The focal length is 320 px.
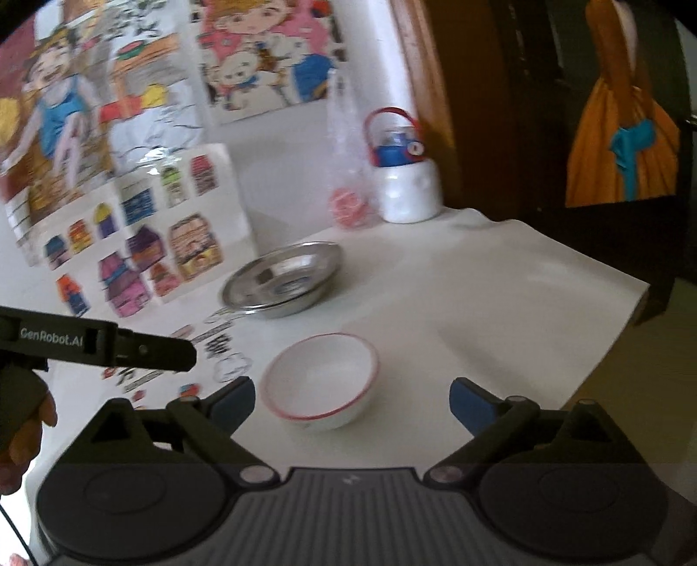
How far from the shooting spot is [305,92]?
1.550 ft

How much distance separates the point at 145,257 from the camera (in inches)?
17.52

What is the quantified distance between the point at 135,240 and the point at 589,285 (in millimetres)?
630

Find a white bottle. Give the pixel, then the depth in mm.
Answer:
[407,174], 472 mm

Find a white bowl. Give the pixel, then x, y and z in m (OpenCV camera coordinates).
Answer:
[320, 380], at (-0.027, 0.067, 0.274)

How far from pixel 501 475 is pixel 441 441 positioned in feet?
0.53

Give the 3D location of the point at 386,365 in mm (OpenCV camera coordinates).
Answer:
(29, 54, 274)

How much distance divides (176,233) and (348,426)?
421 mm

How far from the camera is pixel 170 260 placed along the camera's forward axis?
47.1 cm

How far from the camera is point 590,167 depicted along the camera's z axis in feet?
1.95

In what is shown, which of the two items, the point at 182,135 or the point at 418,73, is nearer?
the point at 182,135

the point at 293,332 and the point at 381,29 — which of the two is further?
the point at 381,29

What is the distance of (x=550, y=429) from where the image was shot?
74 mm

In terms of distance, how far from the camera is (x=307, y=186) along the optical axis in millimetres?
547

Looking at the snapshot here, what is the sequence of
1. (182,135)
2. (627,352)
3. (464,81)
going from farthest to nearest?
(464,81)
(182,135)
(627,352)

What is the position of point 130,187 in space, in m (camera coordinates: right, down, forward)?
(-0.344, -0.179, 0.392)

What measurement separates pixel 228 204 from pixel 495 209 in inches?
20.37

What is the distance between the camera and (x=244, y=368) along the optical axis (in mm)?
312

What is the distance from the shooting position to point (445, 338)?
282 millimetres
